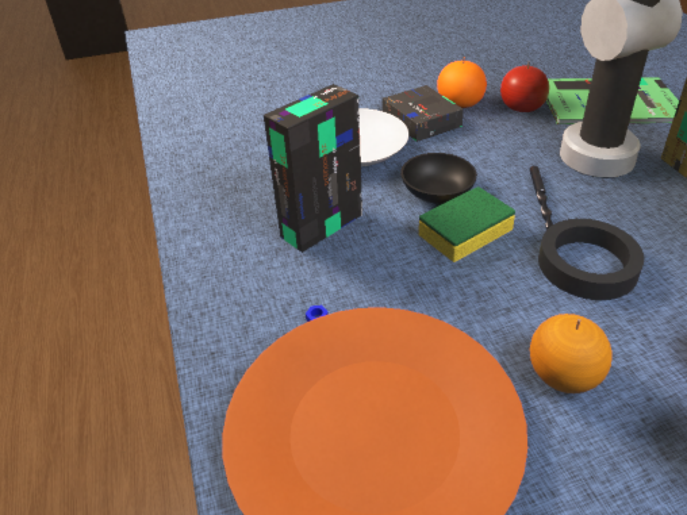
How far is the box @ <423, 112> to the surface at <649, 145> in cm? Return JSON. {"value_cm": 31.7}
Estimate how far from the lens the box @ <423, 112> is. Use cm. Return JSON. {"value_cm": 85.8}
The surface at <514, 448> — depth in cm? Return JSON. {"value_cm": 48.2}
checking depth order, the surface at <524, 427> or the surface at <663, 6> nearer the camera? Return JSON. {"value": "surface at <524, 427>"}
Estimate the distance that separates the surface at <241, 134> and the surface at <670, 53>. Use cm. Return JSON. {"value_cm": 77.1}
